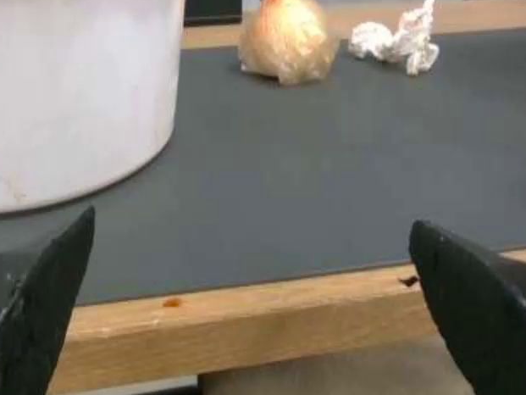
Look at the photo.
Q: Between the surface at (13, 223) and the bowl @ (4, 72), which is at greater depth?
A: The surface at (13, 223).
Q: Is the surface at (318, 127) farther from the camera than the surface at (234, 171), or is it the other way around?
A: The surface at (318, 127).
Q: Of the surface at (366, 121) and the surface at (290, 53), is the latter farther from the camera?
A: Yes.
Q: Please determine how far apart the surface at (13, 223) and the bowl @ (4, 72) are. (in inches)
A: 2.4 inches.
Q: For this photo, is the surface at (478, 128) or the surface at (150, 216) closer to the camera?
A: The surface at (150, 216).
